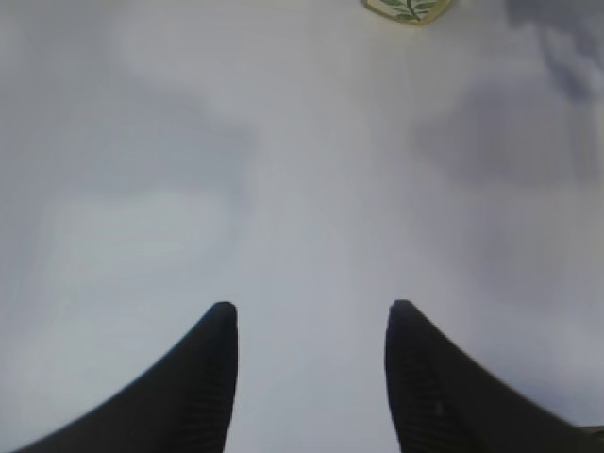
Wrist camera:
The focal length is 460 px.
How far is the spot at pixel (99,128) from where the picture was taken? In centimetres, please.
31.6 centimetres
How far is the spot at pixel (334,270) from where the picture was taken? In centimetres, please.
32.5 centimetres
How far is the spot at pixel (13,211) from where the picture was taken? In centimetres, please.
31.4 centimetres
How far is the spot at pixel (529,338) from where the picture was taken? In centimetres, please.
33.1 centimetres
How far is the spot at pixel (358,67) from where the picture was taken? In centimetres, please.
32.3 centimetres
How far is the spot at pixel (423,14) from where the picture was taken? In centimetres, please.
30.4 centimetres
